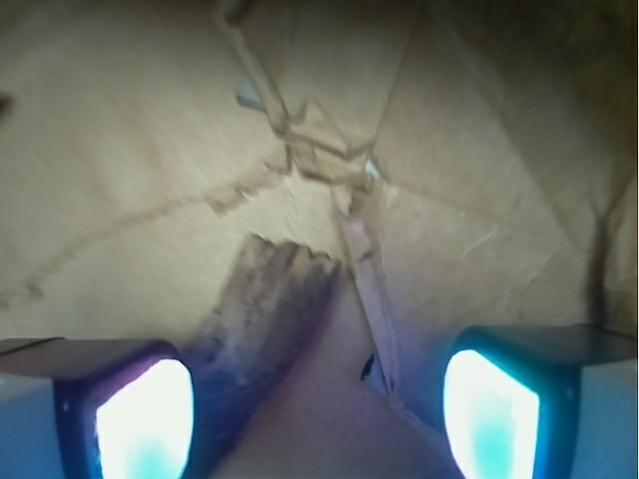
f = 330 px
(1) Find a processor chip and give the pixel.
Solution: I can't tell, because I don't see any processor chip.
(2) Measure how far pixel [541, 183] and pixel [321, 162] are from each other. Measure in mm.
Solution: 57 mm
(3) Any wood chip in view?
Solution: Yes
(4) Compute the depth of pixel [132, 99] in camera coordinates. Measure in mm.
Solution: Approximately 86 mm.
